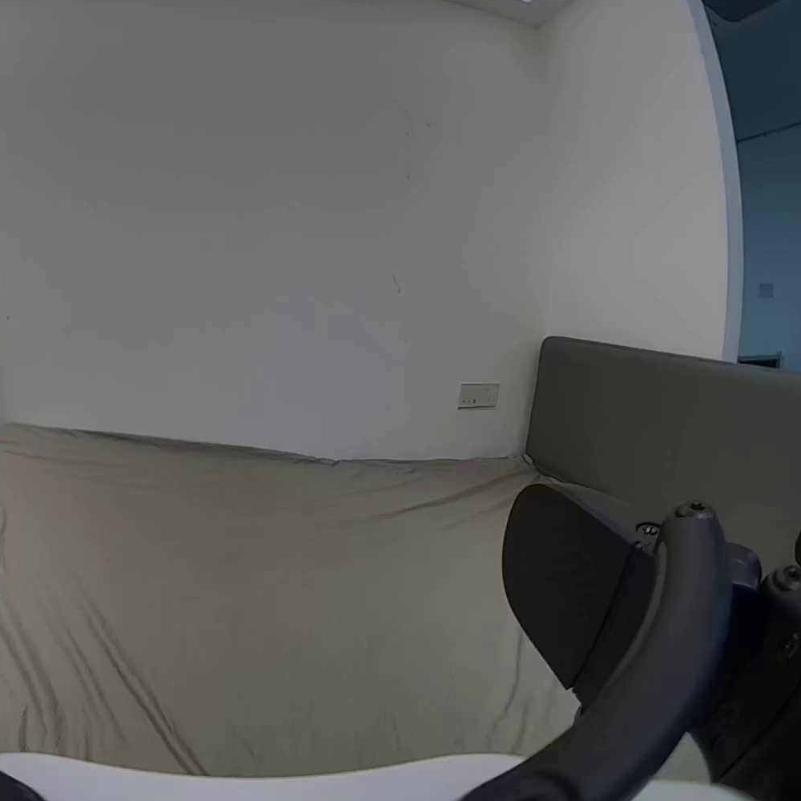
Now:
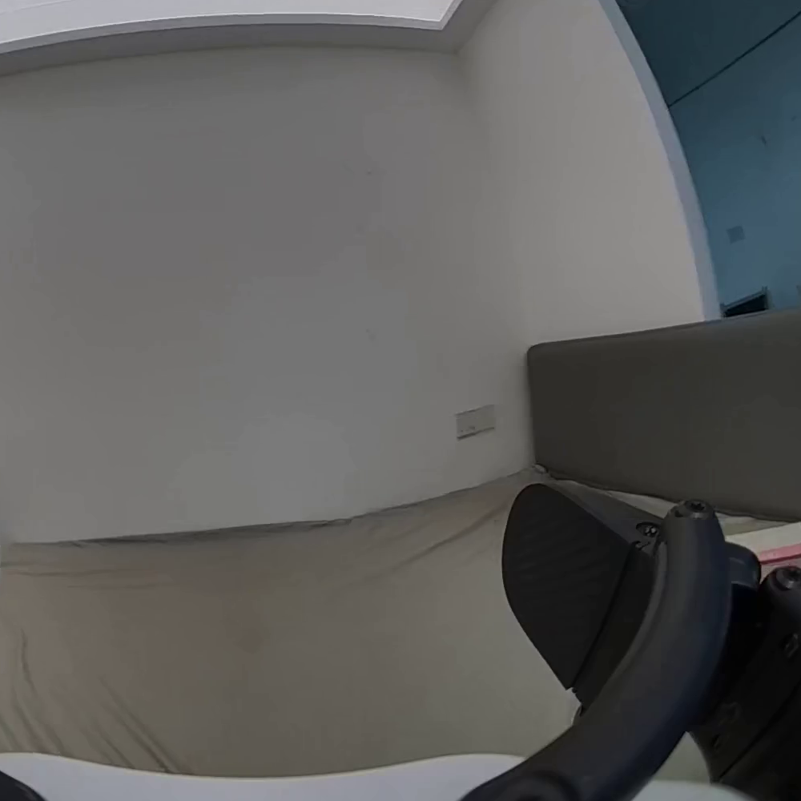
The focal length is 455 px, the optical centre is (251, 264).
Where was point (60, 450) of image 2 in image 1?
[70, 340]
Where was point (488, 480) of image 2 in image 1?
[477, 456]
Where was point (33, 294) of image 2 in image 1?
[70, 182]
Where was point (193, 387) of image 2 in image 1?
[212, 300]
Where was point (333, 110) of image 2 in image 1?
[404, 56]
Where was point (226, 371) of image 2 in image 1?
[247, 291]
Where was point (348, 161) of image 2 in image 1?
[409, 109]
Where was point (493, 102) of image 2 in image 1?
[564, 87]
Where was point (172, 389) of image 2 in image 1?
[191, 299]
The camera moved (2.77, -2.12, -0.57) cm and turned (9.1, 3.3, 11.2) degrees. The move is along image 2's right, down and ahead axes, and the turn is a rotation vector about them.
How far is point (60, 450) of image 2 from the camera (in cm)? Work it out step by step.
In image 1: (70, 340)
Lens distortion: too large to triangulate
Estimated depth ≈ 137.7 cm
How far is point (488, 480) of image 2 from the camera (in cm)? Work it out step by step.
In image 1: (477, 456)
Lens distortion: too large to triangulate
Estimated depth ≈ 146.0 cm
